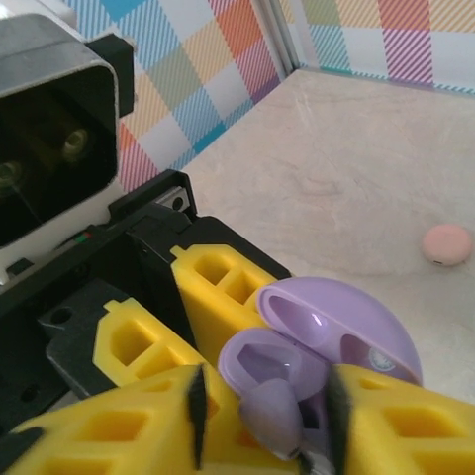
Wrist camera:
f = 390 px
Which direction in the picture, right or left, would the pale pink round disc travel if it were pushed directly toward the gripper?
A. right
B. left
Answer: B
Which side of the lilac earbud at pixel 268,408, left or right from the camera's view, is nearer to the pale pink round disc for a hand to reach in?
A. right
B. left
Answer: A
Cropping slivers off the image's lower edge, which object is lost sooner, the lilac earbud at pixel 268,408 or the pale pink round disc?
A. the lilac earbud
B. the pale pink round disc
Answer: A
